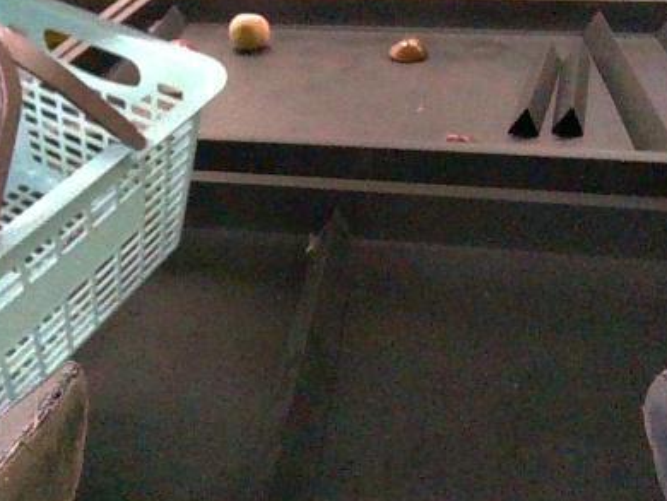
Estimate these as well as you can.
Give an estimate of the distance between point (36,493) and the basket at (88,214). Tell me briefly.
About 359 millimetres apart.
900 millimetres: is the basket at (88,214) farther than that from the camera? Yes or no?
no
For this image, determine the depth of point (142,260). Answer in a sentence.
It's 510 millimetres away.
